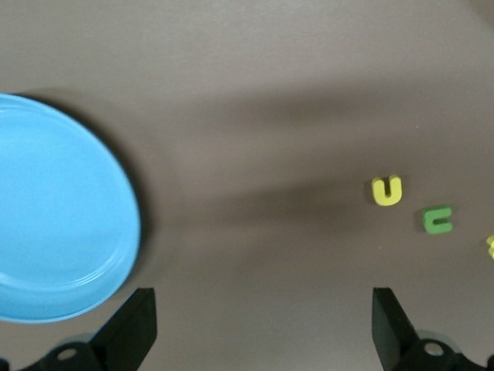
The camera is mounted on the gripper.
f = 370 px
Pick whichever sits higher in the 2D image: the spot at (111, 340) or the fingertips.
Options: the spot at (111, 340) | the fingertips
the fingertips
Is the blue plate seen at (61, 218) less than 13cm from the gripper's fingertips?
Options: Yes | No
No
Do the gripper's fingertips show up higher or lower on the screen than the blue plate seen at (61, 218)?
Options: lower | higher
lower
